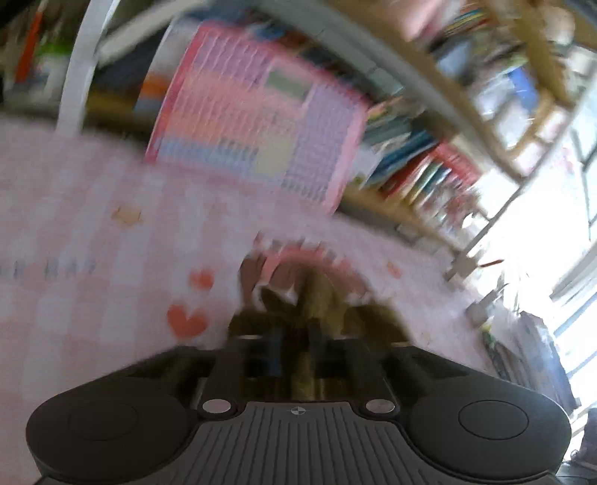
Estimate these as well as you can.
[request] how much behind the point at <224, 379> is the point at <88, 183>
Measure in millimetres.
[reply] 161 mm
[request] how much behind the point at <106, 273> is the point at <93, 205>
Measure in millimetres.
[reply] 34 mm
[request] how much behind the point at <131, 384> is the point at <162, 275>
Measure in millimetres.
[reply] 155 mm
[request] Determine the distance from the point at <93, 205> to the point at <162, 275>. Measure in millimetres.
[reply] 111 mm
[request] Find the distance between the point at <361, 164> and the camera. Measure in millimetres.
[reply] 502 mm
